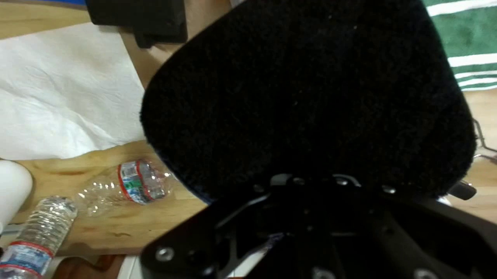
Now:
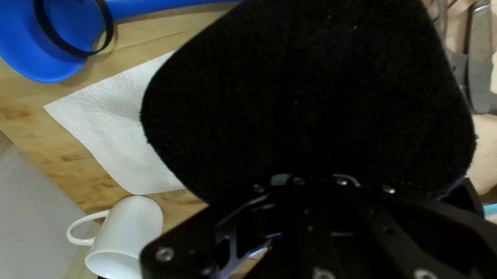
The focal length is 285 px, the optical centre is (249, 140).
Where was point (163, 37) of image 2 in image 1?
[19, 20]
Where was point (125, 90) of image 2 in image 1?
out of view
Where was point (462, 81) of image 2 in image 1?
hidden
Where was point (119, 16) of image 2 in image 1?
out of view
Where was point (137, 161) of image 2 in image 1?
[2, 126]
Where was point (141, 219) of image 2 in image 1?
[4, 181]
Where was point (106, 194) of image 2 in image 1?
out of view
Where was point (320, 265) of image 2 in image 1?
on the gripper
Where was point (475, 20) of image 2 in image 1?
hidden
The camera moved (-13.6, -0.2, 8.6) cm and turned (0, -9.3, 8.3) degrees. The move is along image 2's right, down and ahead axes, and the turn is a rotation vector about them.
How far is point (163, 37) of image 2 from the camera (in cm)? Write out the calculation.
Same point in image 1: (19, 20)
Lens distortion: small
With the camera's turn undone = (19, 20) rotated by (0, 9.3, -8.3) degrees = (74, 61)
Parallax in x = 74 - 163 = -89 px
Pixels from centre = 74 - 249 = -175 px
Depth = (focal length × move right - pixels from centre × move ahead) / parallax = (285 × (-13.6) - (-175) × 8.6) / (-89) = (-3876 - (-1505)) / (-89) = -2371 / (-89) = 26.6 cm
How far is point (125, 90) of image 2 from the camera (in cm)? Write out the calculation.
Same point in image 1: out of view, so can't triangulate
Depth ≈ 30.4 cm
